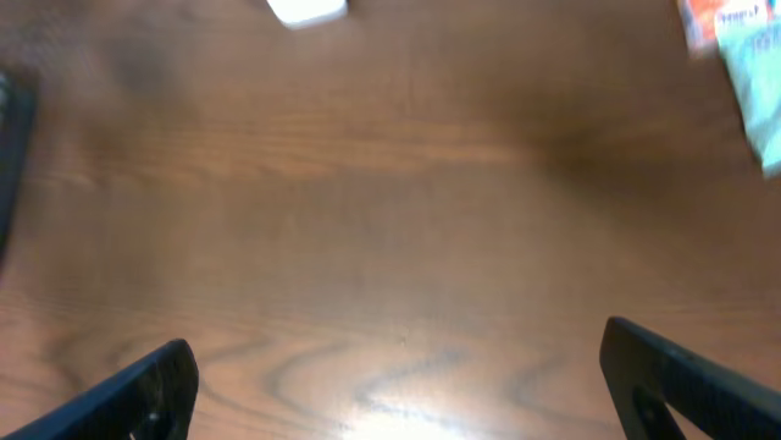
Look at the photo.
The left/right displacement of the pale green packet at pixel <749, 48> relative to the tool tip is 11.9 inches right.
Measured along the approach axis, the fingertips are short of the pale green packet at pixel <749, 48> by 11.4 inches.
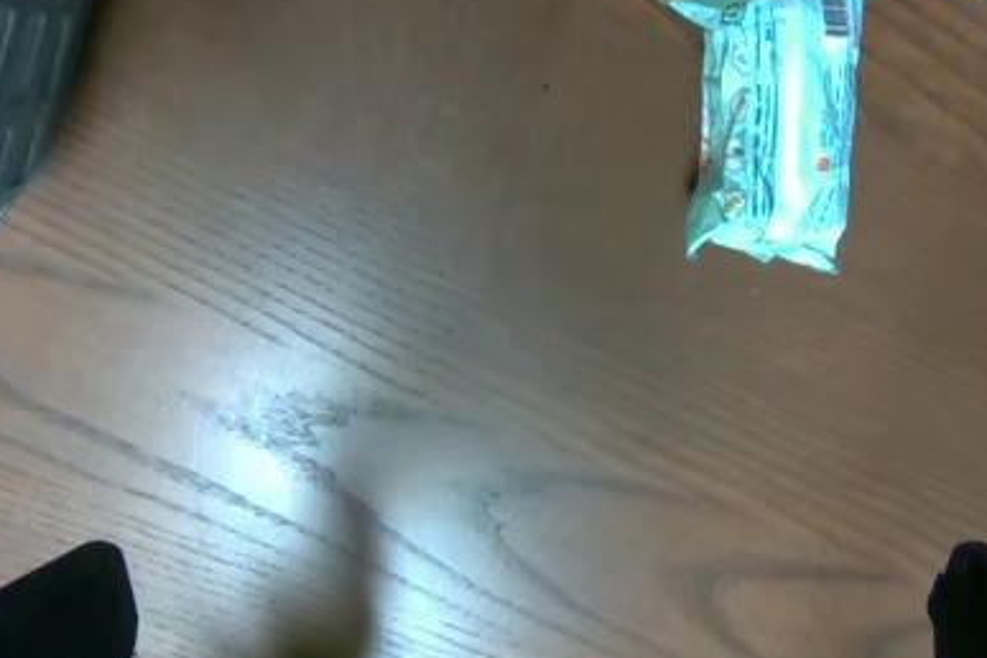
The left/right displacement of the teal packet at pixel <779, 14> relative to the tool tip is 3.6 inches right.
Measured along the approach axis, the fingertips are short of the teal packet at pixel <779, 14> by 9.6 inches.
